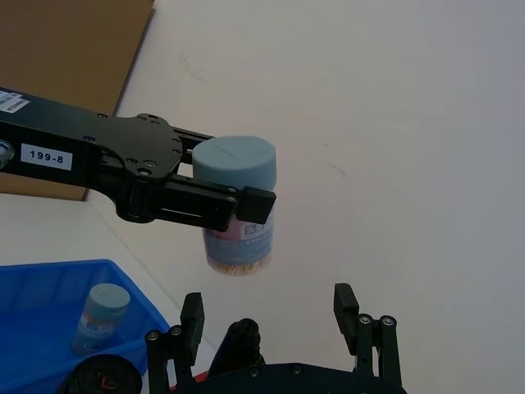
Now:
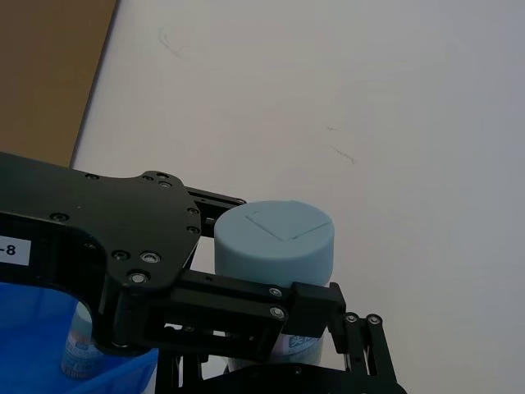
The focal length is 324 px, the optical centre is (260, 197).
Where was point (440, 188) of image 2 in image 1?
[419, 200]
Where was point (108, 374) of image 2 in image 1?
[113, 350]
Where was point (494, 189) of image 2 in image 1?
[466, 202]
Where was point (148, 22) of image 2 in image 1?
[171, 46]
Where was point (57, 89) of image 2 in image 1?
[87, 102]
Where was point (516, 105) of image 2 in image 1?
[486, 128]
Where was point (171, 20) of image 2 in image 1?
[191, 45]
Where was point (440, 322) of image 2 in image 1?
[417, 324]
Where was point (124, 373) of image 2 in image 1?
[127, 351]
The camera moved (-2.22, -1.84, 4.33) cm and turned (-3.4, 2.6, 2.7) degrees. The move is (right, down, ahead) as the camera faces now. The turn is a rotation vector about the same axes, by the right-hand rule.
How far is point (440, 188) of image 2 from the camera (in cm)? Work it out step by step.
Match in image 1: (419, 200)
Lens distortion: small
Corrected for the turn = (419, 200) rotated by (3.4, -2.6, -2.7) degrees = (401, 174)
Shift in x = 401 − 440 = -39 px
Pixels from centre = 401 − 260 = 141 px
Depth = (focal length × move right − pixels from centre × move ahead) ÷ shift = (324 × (-2.22) − 141 × 4.33) ÷ (-39) = (-719.28 − 610.53) ÷ (-39) = -1329.81 ÷ (-39) = 34.1 cm
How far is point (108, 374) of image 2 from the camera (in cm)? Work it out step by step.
Match in image 1: (113, 350)
Lens distortion: small
Corrected for the turn = (113, 350) rotated by (3.4, -2.6, -2.7) degrees = (106, 337)
Shift in y = 337 − 374 = -37 px
Pixels from centre = 337 − 197 = 140 px
Depth = (focal length × move down − pixels from centre × move ahead) ÷ shift = (324 × (-1.84) − 140 × 4.33) ÷ (-37) = (-596.16 − 606.2) ÷ (-37) = -1202.36 ÷ (-37) = 32.5 cm
